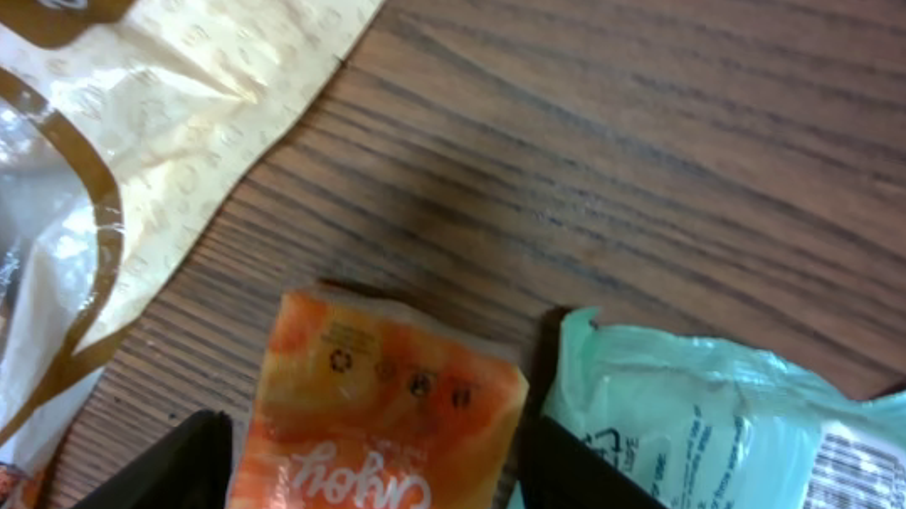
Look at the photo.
Input: in this photo, which way does the teal packet have to slide to end up at the snack bag @ [389, 407]: right or left?
Output: left
Input: Does the distance from the fingertips to the barcode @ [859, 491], in a straight line, come to more than 5.5 centimeters? (yes/no)
Output: yes
Input: Using the snack bag @ [389, 407] as the origin, is the barcode up or down along the image's vertical axis?
Output: down
